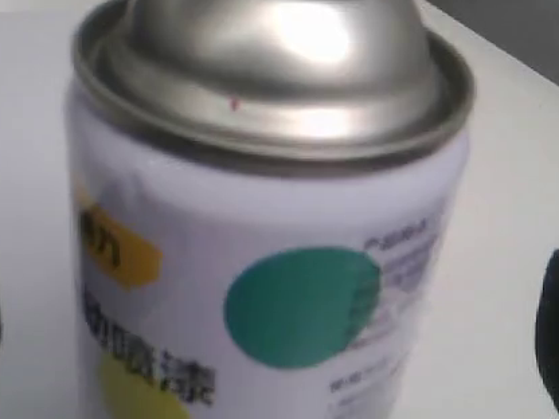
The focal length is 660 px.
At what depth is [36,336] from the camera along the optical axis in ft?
0.699

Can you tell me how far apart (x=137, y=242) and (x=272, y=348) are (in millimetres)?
22

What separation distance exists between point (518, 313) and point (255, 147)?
204 millimetres

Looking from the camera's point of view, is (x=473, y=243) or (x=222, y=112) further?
(x=473, y=243)

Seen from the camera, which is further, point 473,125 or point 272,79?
point 473,125

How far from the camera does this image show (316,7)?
0.257ft

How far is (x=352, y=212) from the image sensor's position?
0.255 ft

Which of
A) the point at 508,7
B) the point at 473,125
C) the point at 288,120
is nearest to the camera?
the point at 288,120

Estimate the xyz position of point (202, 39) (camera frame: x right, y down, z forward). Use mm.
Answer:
(-9, -21, 78)

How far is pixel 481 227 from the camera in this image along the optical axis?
0.290 m

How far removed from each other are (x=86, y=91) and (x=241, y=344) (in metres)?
0.038

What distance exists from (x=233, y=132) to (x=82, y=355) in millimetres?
53

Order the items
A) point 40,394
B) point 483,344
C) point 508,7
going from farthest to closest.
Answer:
point 508,7
point 483,344
point 40,394

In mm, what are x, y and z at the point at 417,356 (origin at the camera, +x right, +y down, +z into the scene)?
(46, 48, 229)

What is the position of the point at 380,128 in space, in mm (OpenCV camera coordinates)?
(12, -10, 80)

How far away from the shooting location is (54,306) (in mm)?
223

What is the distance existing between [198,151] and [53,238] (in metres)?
0.191

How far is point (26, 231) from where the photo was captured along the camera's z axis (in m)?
0.250

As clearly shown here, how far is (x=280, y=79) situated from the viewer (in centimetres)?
7.7

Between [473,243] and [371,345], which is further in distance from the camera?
[473,243]

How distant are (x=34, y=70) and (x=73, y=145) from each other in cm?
29.8

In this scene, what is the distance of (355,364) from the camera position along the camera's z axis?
9.5cm

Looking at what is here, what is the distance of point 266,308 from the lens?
0.272ft
